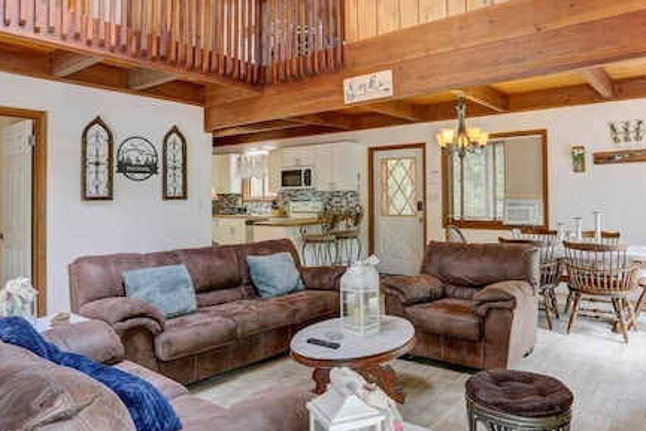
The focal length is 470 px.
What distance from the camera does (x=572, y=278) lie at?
438 centimetres

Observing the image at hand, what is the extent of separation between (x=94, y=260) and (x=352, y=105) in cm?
247

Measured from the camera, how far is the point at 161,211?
5296 mm

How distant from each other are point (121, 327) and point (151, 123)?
2957 mm

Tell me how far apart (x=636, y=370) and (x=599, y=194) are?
9.07 feet

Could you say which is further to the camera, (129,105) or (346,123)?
(346,123)

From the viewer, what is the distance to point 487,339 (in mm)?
3351

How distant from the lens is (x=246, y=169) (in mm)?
9205

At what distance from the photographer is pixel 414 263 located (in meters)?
7.34

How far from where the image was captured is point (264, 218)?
25.7 feet

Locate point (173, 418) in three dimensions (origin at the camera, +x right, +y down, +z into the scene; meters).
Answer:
(-0.46, 0.63, 1.50)

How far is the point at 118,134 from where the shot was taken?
4895mm

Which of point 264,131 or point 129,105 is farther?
point 264,131

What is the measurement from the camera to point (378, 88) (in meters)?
3.98

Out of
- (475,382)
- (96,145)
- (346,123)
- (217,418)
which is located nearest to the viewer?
(217,418)

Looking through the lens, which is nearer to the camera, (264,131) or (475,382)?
(475,382)

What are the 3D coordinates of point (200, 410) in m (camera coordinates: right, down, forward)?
(-0.49, 0.78, 1.93)

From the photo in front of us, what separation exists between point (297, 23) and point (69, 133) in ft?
8.11

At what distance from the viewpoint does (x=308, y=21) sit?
4399 millimetres

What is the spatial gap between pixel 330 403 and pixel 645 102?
5.81 m

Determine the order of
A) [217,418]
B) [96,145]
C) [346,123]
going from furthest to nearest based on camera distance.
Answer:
[346,123] → [96,145] → [217,418]

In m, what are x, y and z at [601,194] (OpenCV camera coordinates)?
(3.33, -0.26, 5.65)

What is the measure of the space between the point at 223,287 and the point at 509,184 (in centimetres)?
421
